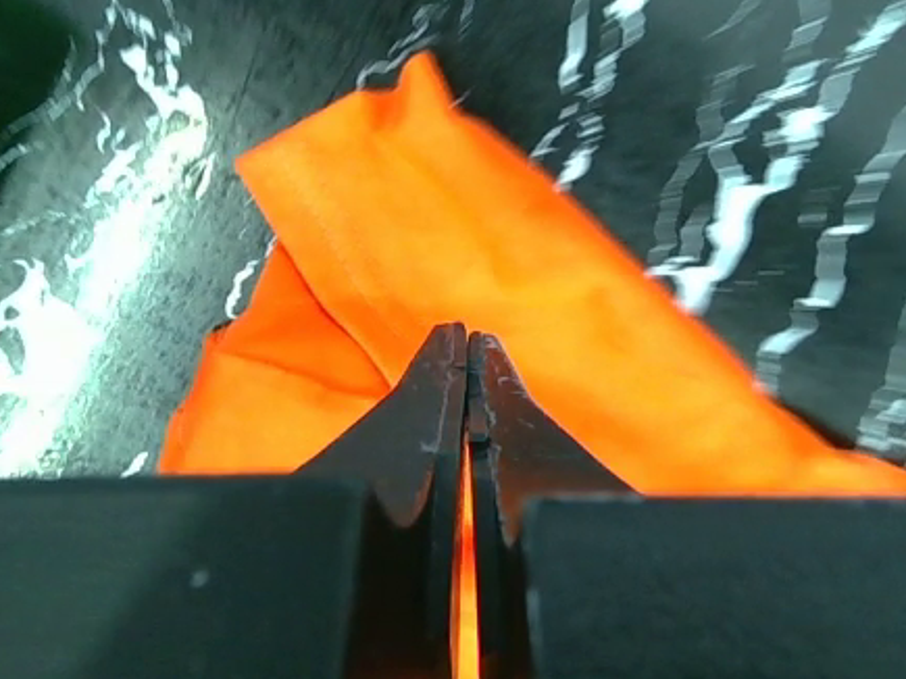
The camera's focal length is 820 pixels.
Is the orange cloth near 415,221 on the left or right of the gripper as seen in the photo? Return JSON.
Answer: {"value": "left"}
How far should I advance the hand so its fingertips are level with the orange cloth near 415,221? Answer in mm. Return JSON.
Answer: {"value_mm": 66}
